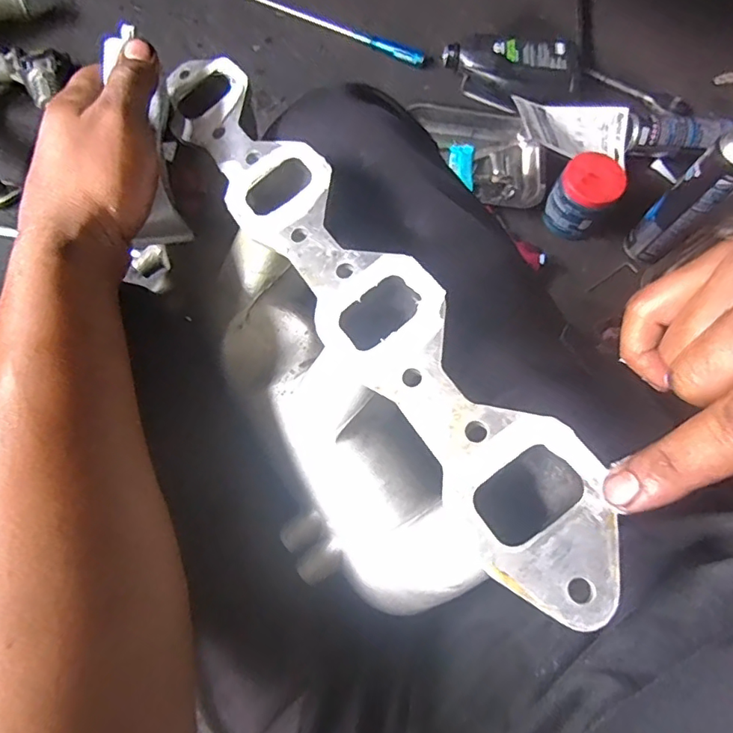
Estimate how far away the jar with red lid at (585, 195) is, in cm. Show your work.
Endpoints: (614, 159), (550, 231)
Actual size ≈ 15.2 cm
Apparent size = √((614 − 550)² + (231 − 159)²) = 96 px
Focal length ≈ 510 px
Distance = focal length × actual size / apparent size = 510 × 15.2 / 96 = 80.8 cm
